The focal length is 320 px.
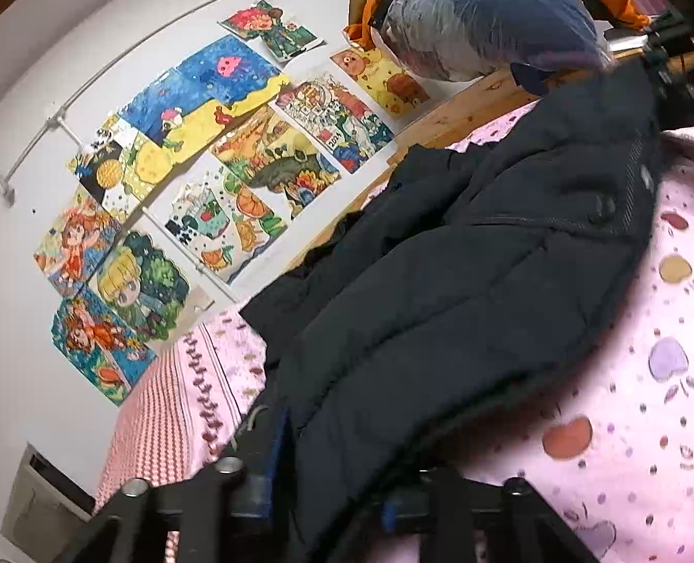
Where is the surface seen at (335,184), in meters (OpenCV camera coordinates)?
(-0.035, -0.323, 1.015)

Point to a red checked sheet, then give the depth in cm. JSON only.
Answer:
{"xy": [151, 429], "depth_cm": 31.4}

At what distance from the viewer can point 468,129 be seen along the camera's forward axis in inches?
29.37

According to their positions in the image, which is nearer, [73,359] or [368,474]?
[368,474]

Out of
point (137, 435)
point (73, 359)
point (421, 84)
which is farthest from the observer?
point (421, 84)

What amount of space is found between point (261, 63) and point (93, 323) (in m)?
1.042

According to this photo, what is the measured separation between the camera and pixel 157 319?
32.62 inches

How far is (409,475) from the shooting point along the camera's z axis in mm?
76

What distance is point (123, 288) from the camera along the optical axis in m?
0.790

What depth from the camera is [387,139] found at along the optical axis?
1.078 meters

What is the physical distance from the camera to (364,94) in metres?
1.047

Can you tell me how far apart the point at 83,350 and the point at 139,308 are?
0.260m

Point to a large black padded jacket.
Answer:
(459, 286)

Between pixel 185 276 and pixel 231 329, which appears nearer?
pixel 231 329

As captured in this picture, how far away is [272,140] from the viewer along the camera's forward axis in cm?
93.9

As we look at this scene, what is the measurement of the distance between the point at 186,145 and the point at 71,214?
440 millimetres

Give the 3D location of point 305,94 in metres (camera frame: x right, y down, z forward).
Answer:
(-0.131, -0.668, 0.971)

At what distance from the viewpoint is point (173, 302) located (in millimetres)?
848

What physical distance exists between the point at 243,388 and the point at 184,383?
0.111 metres
